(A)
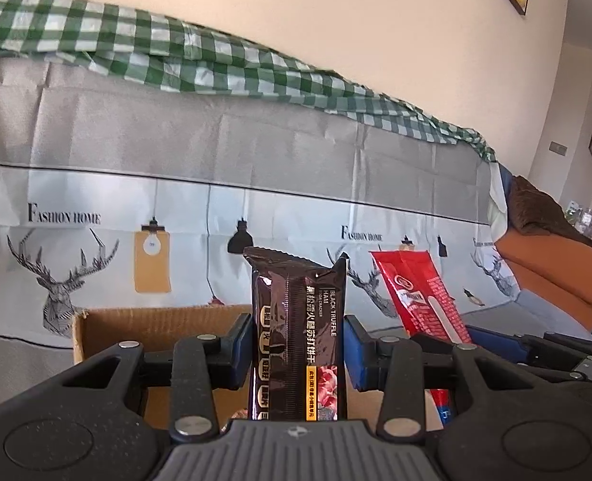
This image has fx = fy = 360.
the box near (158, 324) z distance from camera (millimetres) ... 322
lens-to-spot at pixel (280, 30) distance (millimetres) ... 718
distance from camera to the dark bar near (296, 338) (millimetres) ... 131
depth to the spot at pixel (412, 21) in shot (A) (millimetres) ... 912
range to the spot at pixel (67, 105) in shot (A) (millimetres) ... 441
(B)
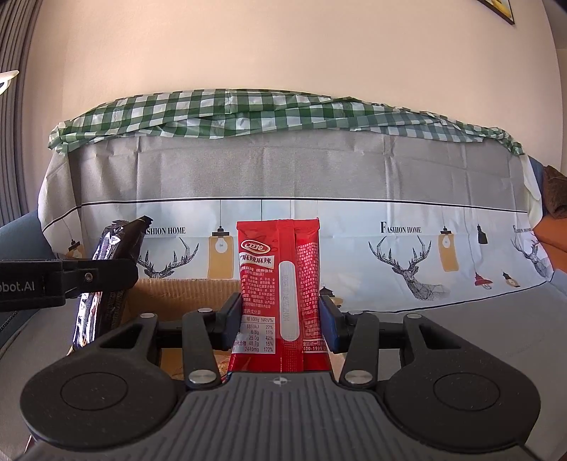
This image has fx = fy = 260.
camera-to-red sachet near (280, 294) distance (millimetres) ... 127
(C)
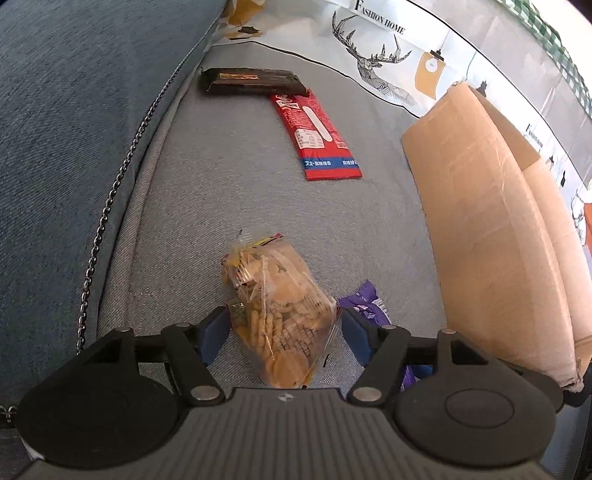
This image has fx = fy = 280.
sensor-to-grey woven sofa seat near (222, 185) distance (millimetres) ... 210
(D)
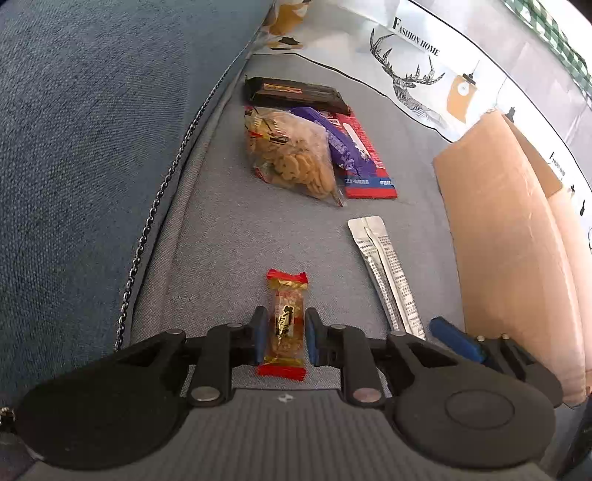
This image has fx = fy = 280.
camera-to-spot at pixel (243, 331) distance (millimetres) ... 103
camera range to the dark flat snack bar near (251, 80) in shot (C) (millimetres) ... 252
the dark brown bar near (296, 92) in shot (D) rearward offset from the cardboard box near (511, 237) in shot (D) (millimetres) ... 59
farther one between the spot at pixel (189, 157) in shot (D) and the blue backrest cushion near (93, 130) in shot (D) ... spot at pixel (189, 157) in shot (D)
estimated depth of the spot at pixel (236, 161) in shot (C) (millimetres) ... 223
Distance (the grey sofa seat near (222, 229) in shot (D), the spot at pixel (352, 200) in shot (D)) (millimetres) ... 123
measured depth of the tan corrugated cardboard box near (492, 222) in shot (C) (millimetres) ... 203
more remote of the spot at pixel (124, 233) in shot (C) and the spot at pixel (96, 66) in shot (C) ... spot at pixel (124, 233) in shot (C)
